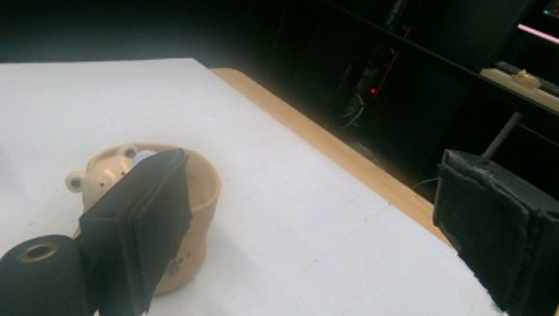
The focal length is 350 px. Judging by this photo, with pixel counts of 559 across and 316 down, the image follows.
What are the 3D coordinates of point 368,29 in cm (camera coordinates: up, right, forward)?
(39.8, 27.8, 109.1)

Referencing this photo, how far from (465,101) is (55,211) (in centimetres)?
156.6

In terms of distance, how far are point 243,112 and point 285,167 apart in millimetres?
123

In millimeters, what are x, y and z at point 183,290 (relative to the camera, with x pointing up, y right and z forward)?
(-91, -65, 240)

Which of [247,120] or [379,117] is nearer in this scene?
[247,120]

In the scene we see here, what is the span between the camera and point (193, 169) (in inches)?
9.61

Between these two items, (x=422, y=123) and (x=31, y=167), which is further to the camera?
(x=422, y=123)

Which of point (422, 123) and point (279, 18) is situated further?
point (422, 123)

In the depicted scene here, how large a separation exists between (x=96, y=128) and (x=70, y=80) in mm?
106

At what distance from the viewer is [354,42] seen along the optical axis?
1476 mm

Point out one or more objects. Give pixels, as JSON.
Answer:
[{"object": "cup", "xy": [203, 196]}]

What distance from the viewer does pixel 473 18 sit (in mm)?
1480

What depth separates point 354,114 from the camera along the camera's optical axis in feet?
6.363

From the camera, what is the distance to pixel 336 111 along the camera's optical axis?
1885mm

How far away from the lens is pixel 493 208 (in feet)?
0.253

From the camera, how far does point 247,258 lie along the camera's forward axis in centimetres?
28.1

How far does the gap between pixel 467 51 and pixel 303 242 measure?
5.012 ft

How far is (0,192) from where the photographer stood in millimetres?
261
